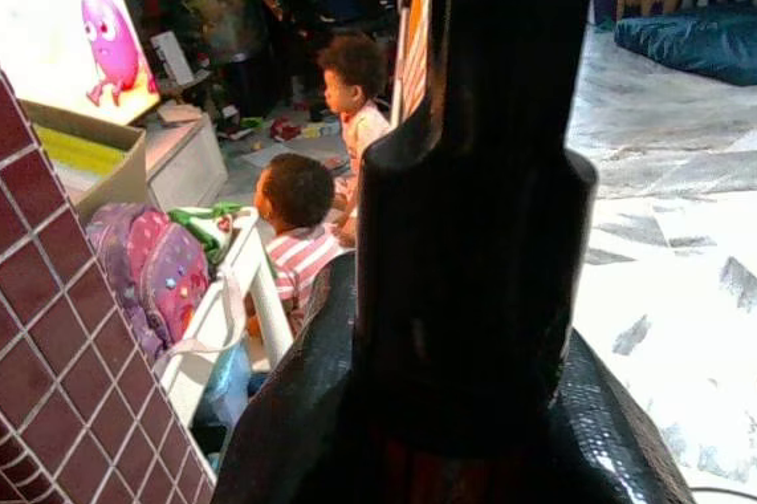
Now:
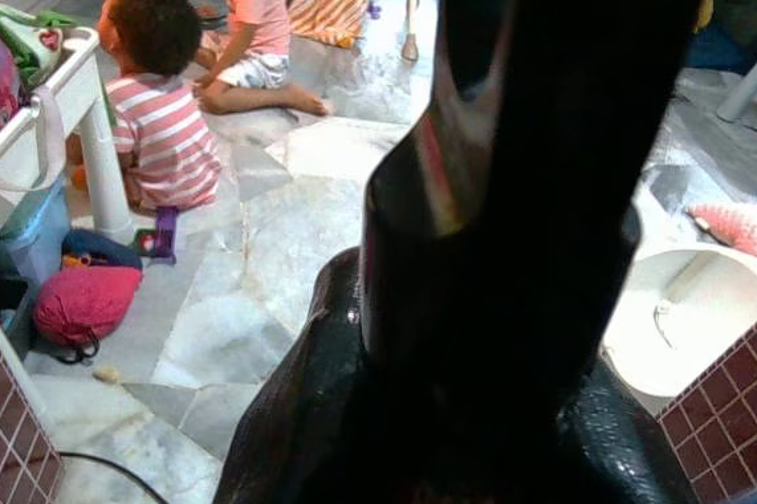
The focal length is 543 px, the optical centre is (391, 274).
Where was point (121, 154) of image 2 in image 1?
[284, 301]
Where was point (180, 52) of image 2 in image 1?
[320, 204]
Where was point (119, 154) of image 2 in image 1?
[283, 301]
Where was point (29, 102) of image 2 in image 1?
[215, 278]
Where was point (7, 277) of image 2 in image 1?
[211, 424]
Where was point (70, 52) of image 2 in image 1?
[239, 229]
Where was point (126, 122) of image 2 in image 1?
[285, 273]
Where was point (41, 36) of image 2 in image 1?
[218, 224]
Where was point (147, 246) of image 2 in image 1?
hidden
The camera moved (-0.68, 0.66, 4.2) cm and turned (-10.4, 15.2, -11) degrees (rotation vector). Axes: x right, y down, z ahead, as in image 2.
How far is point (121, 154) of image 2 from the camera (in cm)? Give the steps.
Same point in image 1: (284, 301)
Lens distortion: small
Without the rotation = (284, 301) rotated by (10.4, -15.2, 11) degrees = (127, 162)
Parallax in y = 162 - 154 = 8 px, too small to triangulate
Estimated depth ≈ 104.4 cm
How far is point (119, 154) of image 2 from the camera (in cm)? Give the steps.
Same point in image 1: (283, 301)
Lens distortion: small
Without the rotation = (283, 301) rotated by (10.4, -15.2, 11) degrees = (126, 161)
Parallax in x = 126 - 119 = 7 px, too small to triangulate
Estimated depth ≈ 104.2 cm
